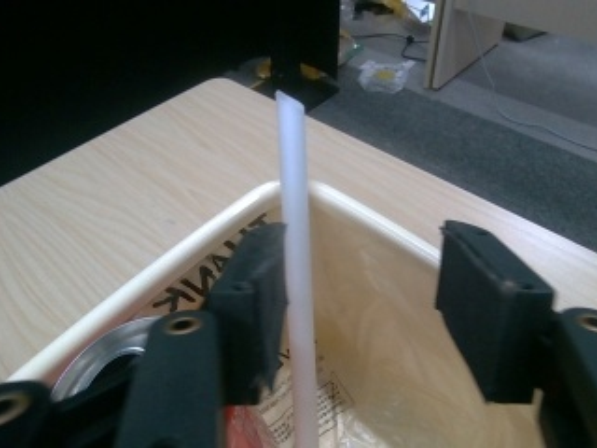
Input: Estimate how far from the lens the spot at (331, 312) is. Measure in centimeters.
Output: About 24.0 centimetres
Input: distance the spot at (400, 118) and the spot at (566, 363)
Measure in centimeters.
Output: About 157.2 centimetres
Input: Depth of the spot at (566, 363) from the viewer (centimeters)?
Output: About 5.8 centimetres
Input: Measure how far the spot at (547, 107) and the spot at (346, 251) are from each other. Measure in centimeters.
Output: About 167.2 centimetres
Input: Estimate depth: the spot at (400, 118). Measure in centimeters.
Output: About 153.0 centimetres
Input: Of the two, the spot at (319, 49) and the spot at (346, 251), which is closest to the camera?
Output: The spot at (346, 251)
